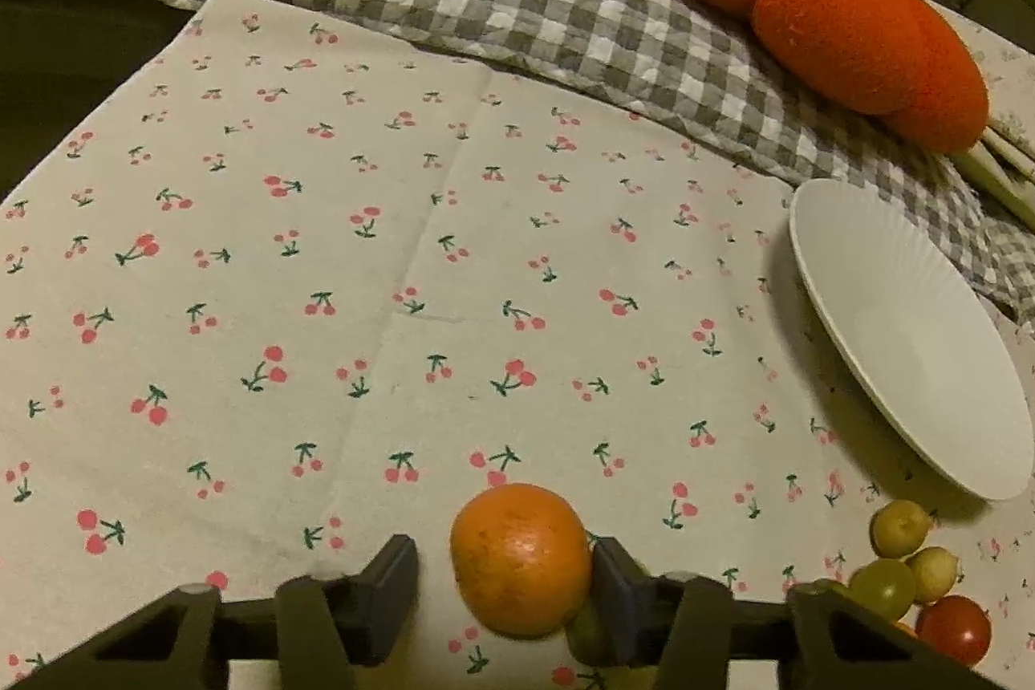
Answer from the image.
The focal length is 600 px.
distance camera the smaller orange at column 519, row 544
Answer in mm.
The smaller orange at column 519, row 544 appears at a camera distance of 151 mm.
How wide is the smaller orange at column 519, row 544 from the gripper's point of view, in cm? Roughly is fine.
The true width of the smaller orange at column 519, row 544 is 4 cm.
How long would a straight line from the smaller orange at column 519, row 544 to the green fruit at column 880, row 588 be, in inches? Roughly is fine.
The real-world distance between the smaller orange at column 519, row 544 and the green fruit at column 880, row 588 is approximately 6 in.
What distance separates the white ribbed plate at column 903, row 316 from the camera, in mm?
Along the camera's viewing axis, the white ribbed plate at column 903, row 316 is 319 mm out.
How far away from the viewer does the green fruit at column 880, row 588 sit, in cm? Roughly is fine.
In this image, the depth of the green fruit at column 880, row 588 is roughly 20 cm.
